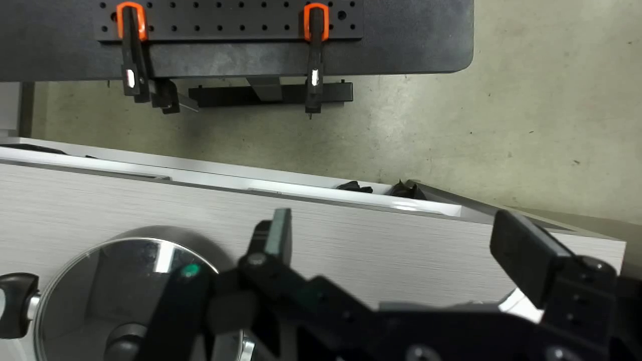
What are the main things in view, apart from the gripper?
A lidded pot, a partly open drawer, a countertop, and a dark table with clamps
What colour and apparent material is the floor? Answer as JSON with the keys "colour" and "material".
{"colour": "greyish beige", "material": "concrete"}
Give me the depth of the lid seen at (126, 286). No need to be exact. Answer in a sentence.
The distance from the camera to the lid seen at (126, 286) is 18 inches.
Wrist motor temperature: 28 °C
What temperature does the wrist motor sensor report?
The wrist motor sensor reports 28 °C.
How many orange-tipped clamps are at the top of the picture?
Two
